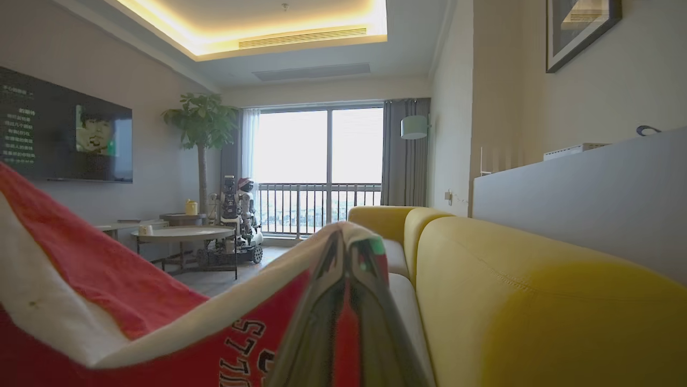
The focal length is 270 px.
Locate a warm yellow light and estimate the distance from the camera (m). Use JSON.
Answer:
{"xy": [252, 26], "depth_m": 2.802}

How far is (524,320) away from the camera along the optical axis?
0.371 metres

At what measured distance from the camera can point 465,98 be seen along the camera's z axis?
1780mm

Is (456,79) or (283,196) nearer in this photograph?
(456,79)

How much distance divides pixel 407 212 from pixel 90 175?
2.892m

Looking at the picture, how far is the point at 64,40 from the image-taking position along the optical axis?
1.991m

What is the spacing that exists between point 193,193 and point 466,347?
3.822 m

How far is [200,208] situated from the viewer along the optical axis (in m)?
3.354

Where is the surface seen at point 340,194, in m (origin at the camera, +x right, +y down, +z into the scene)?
(-0.058, -0.320, 4.082)

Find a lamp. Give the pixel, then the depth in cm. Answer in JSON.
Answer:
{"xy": [415, 127], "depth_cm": 306.1}

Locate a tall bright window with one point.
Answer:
(316, 166)

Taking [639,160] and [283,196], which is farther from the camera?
[283,196]

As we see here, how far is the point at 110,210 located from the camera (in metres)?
2.461

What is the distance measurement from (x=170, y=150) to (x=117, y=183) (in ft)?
2.861

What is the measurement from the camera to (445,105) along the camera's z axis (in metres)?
2.499

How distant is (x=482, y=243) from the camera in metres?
0.629

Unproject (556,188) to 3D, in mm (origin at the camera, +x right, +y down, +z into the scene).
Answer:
(619, -76, 758)

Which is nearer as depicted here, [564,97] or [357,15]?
[564,97]

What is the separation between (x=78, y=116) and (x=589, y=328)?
320.1 centimetres

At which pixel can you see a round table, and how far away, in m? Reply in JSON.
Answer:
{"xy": [182, 234], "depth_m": 2.205}

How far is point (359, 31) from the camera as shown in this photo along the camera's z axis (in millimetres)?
2824

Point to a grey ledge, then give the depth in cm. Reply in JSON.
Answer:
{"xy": [590, 187], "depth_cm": 60.8}

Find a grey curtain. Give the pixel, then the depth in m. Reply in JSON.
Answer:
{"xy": [405, 156], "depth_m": 3.661}
